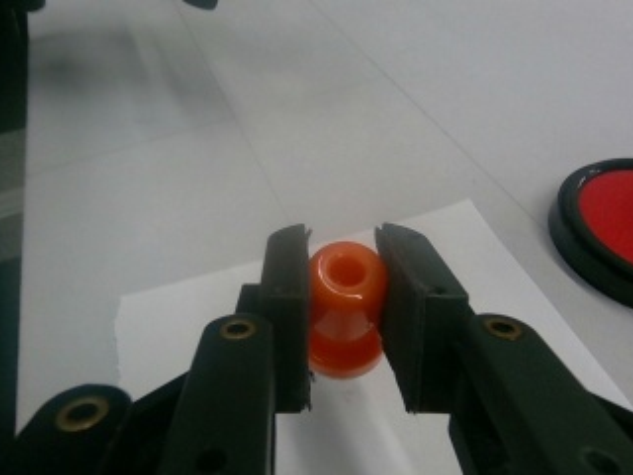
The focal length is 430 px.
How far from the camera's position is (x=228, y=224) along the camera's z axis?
182 millimetres

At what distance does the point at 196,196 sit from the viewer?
0.19 meters

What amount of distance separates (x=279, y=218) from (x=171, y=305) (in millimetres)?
57

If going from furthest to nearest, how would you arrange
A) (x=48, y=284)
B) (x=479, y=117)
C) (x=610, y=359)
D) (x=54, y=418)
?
(x=479, y=117) > (x=48, y=284) > (x=610, y=359) > (x=54, y=418)

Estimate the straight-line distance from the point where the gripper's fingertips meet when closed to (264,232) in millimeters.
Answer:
72

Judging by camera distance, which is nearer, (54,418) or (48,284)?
(54,418)

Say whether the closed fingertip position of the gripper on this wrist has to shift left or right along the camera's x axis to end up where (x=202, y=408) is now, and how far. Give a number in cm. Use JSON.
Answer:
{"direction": "left", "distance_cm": 2.0}

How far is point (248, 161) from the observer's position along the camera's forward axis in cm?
20.7

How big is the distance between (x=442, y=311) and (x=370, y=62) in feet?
0.74

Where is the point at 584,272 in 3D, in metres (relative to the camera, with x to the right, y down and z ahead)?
(0.097, 0.013, 0.157)

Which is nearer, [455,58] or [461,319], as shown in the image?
[461,319]

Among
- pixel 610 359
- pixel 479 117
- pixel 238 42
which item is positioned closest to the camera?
pixel 610 359

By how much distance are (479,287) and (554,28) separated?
8.53 inches

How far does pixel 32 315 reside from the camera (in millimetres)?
156

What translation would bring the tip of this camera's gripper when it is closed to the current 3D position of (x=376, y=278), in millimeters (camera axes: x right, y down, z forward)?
(5, 1, -31)

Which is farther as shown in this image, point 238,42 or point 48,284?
point 238,42

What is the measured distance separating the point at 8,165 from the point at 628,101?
4.913 feet

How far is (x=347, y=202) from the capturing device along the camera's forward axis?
18.8 centimetres

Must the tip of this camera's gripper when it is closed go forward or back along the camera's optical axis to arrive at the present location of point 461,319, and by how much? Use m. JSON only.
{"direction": "back", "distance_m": 0.043}

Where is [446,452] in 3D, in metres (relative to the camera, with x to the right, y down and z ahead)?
(0.037, 0.062, 0.124)

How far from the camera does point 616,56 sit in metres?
0.26

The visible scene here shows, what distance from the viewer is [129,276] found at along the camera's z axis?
16.6 cm

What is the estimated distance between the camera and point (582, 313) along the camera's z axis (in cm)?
15.1

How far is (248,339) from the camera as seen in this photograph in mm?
61

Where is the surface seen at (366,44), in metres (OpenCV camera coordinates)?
(0.032, -0.123, 0.275)

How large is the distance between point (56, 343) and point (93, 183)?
0.272ft

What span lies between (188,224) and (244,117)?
0.253 ft
